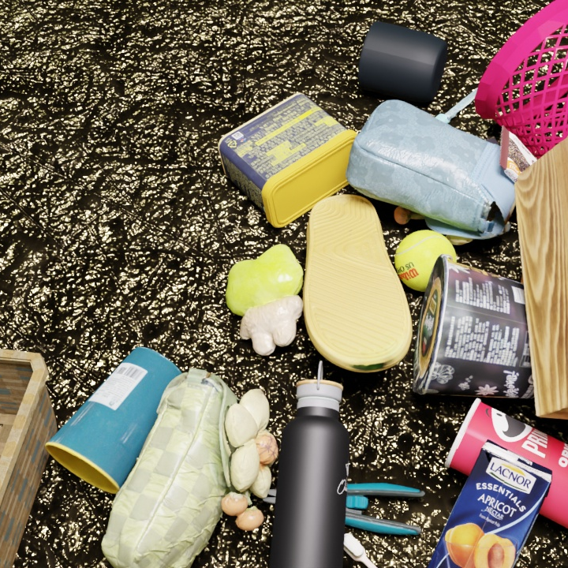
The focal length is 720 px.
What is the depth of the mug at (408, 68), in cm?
93.2
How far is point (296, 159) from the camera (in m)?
0.806
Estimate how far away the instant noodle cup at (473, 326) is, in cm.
68.5
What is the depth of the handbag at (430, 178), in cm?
79.5
